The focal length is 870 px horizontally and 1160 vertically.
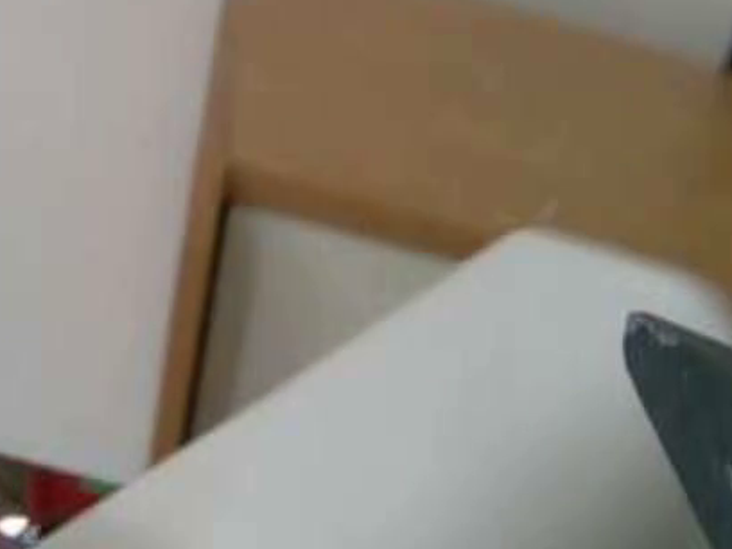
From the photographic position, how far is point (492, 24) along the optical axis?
63.8 centimetres

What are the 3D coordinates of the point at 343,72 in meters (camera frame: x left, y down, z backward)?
(0.014, -0.081, -0.475)

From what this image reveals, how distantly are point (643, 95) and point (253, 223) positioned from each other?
33.6cm

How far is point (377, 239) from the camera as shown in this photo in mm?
375

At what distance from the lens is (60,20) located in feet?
2.215

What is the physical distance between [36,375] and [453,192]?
52.6cm

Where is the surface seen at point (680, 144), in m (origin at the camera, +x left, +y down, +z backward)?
(-0.180, -0.057, -0.548)

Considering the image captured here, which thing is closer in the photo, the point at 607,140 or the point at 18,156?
the point at 607,140

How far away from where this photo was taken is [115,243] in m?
0.746

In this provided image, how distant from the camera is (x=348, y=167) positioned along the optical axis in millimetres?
383

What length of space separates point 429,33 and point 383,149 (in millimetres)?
187

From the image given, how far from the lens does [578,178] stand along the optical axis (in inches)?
17.83

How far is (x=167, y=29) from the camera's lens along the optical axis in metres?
0.690

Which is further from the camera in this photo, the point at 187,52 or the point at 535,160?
the point at 187,52

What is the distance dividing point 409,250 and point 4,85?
1.483 feet

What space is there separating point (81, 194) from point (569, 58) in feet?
1.302

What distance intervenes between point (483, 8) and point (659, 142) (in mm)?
181

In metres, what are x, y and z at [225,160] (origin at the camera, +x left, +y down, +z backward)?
(0.058, -0.035, -0.352)

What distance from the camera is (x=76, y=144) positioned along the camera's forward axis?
0.712 metres

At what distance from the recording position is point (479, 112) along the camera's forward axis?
19.17 inches

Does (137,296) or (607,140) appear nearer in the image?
(607,140)
